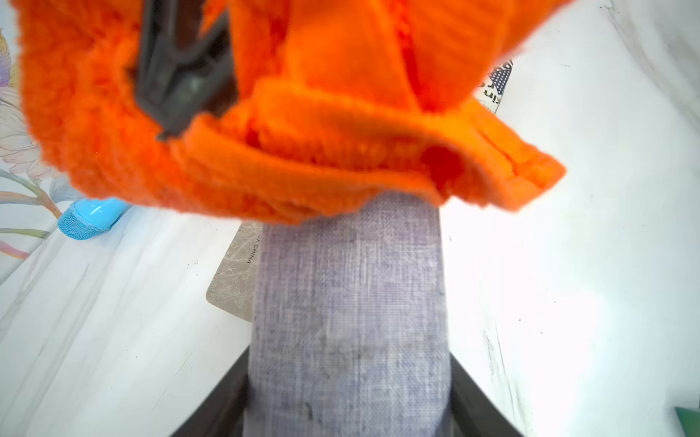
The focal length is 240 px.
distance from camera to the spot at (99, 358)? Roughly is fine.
It's about 28 cm away.

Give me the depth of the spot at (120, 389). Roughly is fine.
Approximately 25 cm.

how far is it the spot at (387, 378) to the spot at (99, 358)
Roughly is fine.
The distance is about 38 cm.

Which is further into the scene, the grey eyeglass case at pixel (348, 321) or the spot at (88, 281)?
Farther: the spot at (88, 281)

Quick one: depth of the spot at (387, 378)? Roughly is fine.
Depth: 6 cm.

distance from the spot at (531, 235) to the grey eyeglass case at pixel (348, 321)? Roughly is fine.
My estimate is 24 cm.

